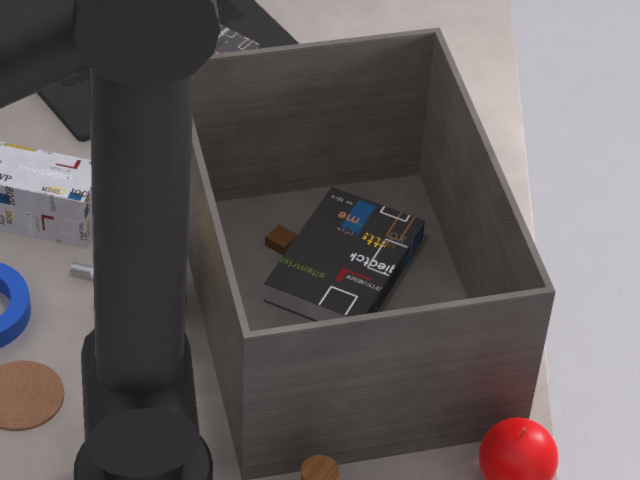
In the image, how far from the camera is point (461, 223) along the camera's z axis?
6.117 ft

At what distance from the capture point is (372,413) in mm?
1672

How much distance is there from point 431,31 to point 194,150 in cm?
32.1

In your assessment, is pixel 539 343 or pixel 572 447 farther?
pixel 572 447

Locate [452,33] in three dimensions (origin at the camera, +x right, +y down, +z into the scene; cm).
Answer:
(17.3, -26.9, 221.0)

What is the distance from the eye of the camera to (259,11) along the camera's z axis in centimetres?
220.6

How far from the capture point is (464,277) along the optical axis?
1883mm

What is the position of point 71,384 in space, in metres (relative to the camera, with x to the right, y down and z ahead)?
(-0.261, 0.152, 1.780)

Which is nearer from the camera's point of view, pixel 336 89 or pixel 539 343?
pixel 539 343

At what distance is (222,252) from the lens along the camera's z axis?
1618 mm

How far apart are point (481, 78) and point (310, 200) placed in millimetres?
317

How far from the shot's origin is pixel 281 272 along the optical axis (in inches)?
73.18

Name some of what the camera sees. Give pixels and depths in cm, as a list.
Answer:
- book [344, 258]: 187.7 cm

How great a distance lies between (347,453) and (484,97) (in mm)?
598

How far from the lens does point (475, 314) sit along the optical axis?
1597 millimetres

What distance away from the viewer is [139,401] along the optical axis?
1.519 meters

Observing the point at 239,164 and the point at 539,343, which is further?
the point at 239,164

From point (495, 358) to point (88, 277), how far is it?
489 millimetres
